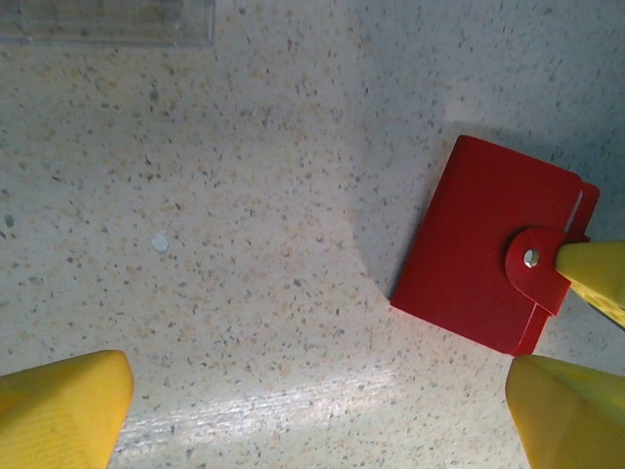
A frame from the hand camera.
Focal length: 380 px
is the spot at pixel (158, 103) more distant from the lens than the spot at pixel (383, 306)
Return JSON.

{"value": false}

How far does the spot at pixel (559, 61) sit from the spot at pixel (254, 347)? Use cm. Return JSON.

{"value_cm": 27.2}

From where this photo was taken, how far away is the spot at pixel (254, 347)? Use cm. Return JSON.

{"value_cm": 20.2}

